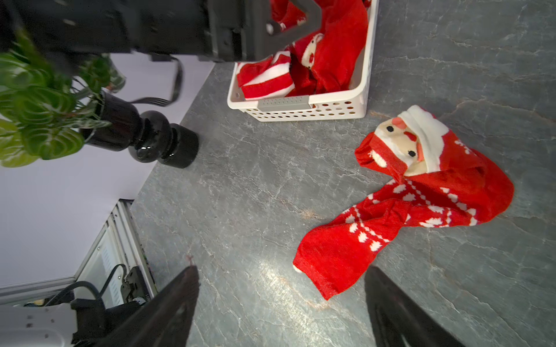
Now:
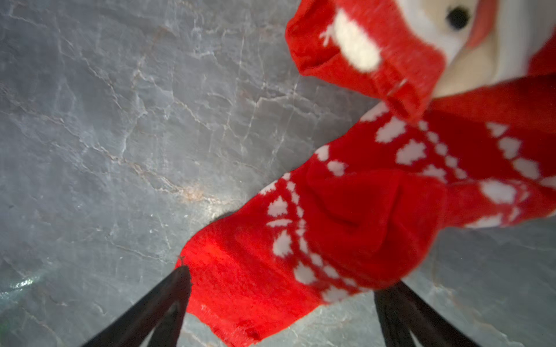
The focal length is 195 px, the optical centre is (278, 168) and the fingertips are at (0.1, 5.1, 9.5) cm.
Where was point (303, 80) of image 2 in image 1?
[361, 168]
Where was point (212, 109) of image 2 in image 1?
[321, 177]
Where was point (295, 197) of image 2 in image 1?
[358, 214]
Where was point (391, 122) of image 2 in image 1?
[399, 185]
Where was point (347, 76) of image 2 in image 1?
[378, 168]
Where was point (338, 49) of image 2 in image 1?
[373, 159]
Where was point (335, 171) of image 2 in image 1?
[376, 204]
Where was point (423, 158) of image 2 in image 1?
[415, 200]
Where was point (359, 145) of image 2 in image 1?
[386, 194]
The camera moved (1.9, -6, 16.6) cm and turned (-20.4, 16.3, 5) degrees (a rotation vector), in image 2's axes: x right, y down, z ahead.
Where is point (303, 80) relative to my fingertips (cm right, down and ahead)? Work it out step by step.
Match in image 1: (361, 168)
Lens distortion: small, but non-square pixels can throw off triangulation
Depth by eye ≈ 10.9 cm
Right of the camera ≈ 1.3 cm
Down from the camera ≈ -4.6 cm
From the fingertips = (right, down, depth) - fingertips = (1.3, -4.6, 10.9) - (0.1, 5.1, 9.5) = (1.2, -9.7, 1.4) cm
Between the fingers? no
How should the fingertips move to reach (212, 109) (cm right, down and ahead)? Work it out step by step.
Match in image 1: (321, 177)
Lens distortion: small
Corrected for the turn = (321, 177) rotated by (20.4, -16.3, -5) degrees = (263, 104)
Disparity in x = 263 - 212 = 51 px
Pixels from centre = 263 - 278 = -15 px
Depth = (focal length · move right - pixels from centre · move ahead) / disparity = (195 · 1.9 - (-15) · 16.6) / 51 = (370.5 - (-249)) / 51 = 619.5 / 51 = 12.1 cm
Right of the camera ≈ -4.1 cm
Down from the camera ≈ -3.5 cm
From the fingertips = (right, down, depth) - fingertips = (-4.1, -3.5, 12.1) - (0.1, 5.1, 9.5) = (-4.2, -8.6, 2.6) cm
Between the fingers? no
